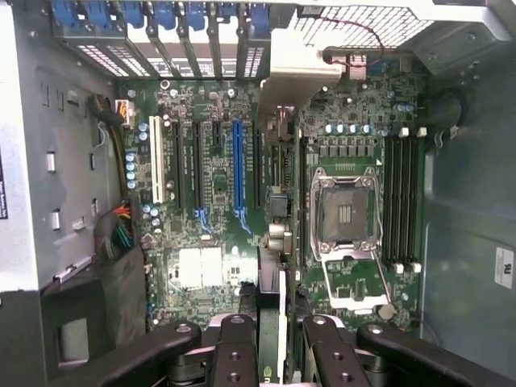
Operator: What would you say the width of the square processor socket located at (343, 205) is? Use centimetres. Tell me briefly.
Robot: My estimate is 5.3 cm.
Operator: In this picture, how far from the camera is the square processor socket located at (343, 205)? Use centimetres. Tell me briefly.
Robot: I'd estimate 34.6 cm.
